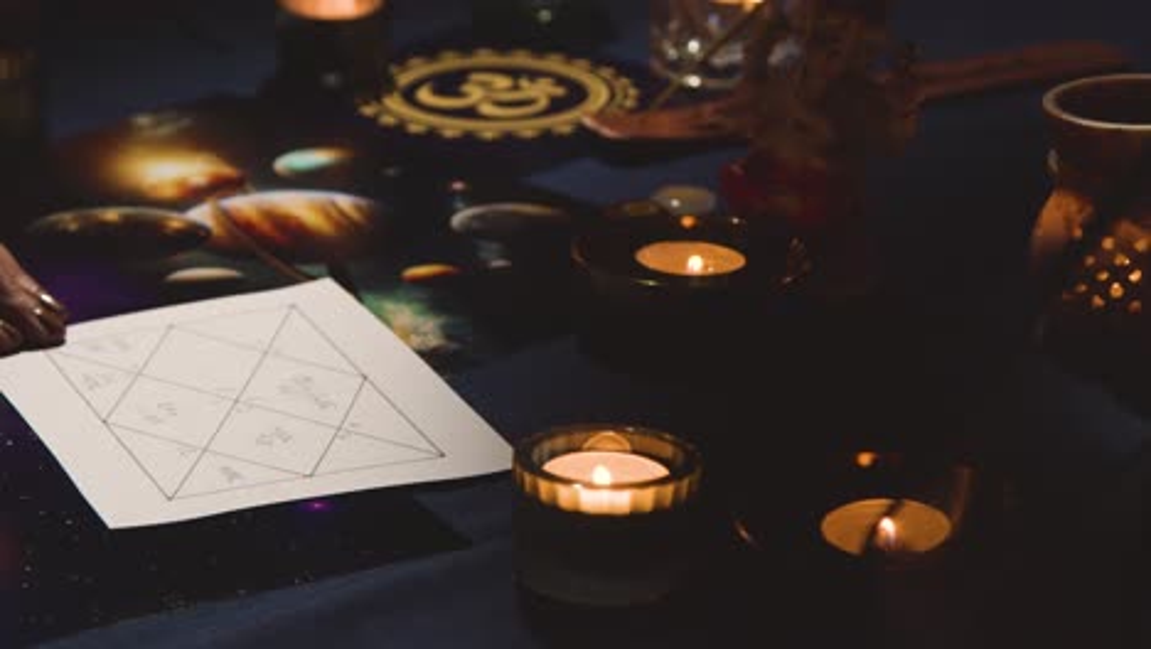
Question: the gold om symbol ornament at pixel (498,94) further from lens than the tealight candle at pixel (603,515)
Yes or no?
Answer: yes

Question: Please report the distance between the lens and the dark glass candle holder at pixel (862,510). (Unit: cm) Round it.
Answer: 81

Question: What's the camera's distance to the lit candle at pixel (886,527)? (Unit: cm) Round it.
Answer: 78

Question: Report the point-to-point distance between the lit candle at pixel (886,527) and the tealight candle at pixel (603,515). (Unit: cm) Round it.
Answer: 8

